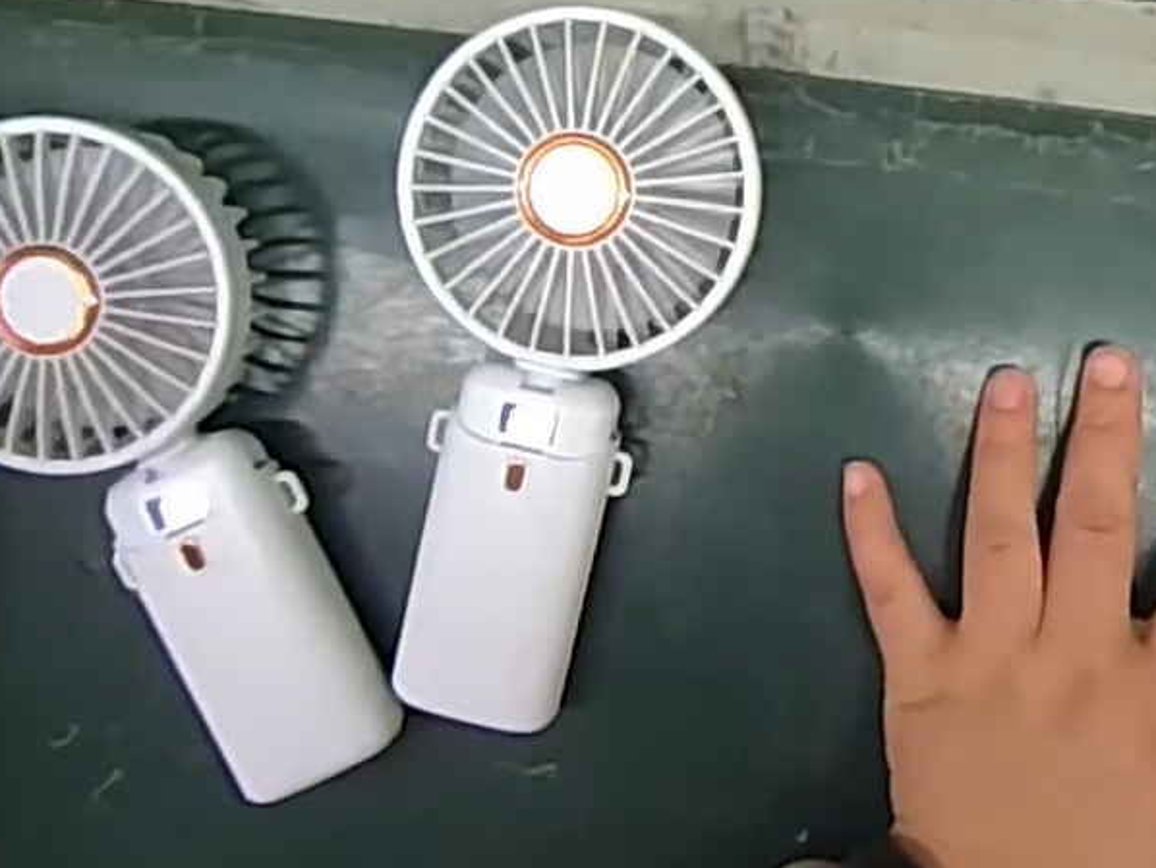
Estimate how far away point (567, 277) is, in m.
0.32
